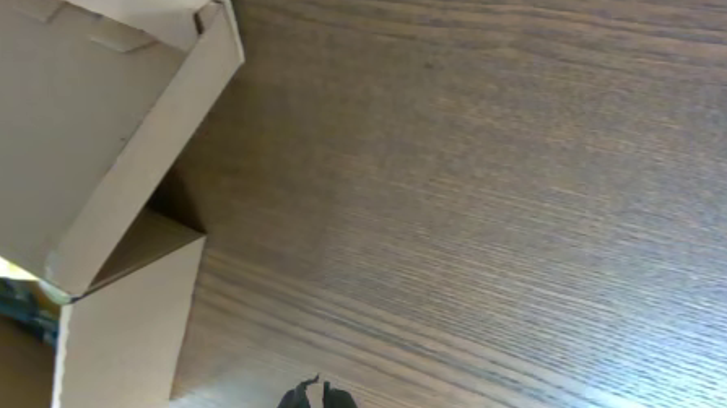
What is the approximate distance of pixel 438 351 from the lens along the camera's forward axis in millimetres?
270

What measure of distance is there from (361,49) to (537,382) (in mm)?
179

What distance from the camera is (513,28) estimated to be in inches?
8.82

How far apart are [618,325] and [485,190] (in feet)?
0.273

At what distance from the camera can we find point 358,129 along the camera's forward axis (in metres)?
0.255

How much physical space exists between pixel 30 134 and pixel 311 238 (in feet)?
0.474

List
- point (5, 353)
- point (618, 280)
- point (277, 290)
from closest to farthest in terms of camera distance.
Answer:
1. point (618, 280)
2. point (277, 290)
3. point (5, 353)

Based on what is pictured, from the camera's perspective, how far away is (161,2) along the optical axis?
0.238 metres

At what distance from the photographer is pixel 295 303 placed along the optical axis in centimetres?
29.0

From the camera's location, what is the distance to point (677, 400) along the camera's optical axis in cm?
24.0

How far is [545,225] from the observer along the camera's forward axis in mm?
239

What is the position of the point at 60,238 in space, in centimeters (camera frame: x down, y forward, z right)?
(1.4, 20.9, -12.6)

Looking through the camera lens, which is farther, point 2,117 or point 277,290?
point 277,290

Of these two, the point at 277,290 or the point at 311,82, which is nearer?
the point at 311,82

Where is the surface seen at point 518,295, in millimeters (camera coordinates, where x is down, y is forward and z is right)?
(43, 251, 71)

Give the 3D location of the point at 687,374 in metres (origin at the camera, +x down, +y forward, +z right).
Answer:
(0.074, 0.236, 0.139)

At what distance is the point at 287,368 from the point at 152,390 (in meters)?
0.089

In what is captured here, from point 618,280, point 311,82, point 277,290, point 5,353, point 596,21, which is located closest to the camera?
point 596,21

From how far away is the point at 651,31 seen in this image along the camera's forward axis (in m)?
0.210

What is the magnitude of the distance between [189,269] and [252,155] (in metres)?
0.078

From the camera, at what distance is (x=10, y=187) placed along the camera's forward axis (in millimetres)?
222

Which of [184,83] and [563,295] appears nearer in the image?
[184,83]

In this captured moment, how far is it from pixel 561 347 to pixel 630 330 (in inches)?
1.16
